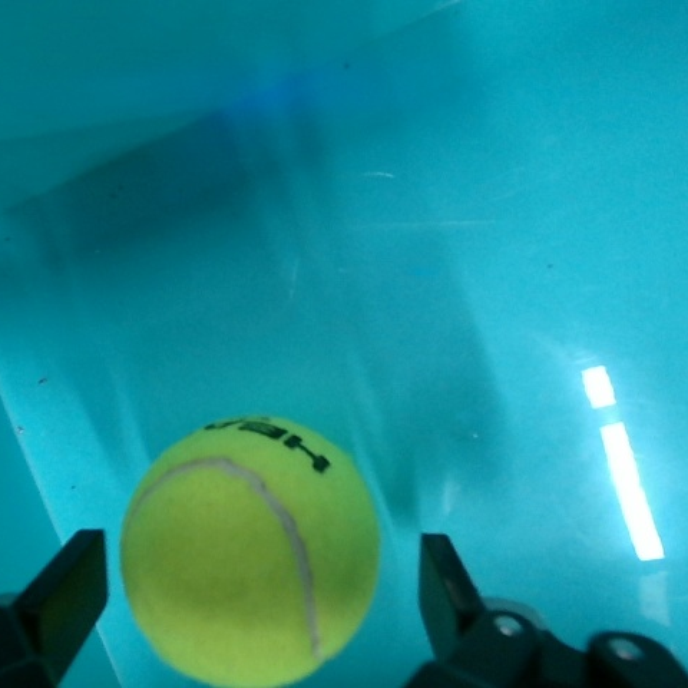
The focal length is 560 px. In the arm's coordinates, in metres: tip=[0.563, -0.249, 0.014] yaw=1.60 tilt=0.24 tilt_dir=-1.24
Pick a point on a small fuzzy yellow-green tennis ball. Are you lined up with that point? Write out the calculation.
Small fuzzy yellow-green tennis ball: at (251, 538)
Spot straight below the gripper: (268, 548)
Error right in the image ~ 0.009 m, after correcting for the viewing angle (in raw pixels, the point is left of the landing spot)
Error up in the image ~ 0.026 m
Image right, in the arm's axes = (cos(yaw), sin(yaw)) = (cos(1.60), sin(1.60)) = (-0.029, 1.000)
Image up, in the arm's axes = (-sin(yaw), cos(yaw)) = (-1.000, -0.029)
Move = error right * image right + error up * image up = 0.009 * (-0.029, 1.000) + 0.026 * (-1.000, -0.029) = (-0.026, 0.008) m
New position = tip + move = (0.563, -0.249) + (-0.026, 0.008) = (0.537, -0.241) m
Distance to move = sqrt((-0.026)**2 + 0.008**2) = 0.027 m
Lined up (within 0.02 m)? 0.027 >= 0.02, so no
